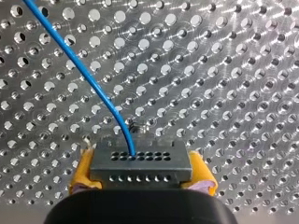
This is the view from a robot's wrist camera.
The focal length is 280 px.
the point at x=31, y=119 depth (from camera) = 25.5 cm
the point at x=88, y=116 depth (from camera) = 25.7 cm
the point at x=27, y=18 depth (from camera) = 22.1 cm
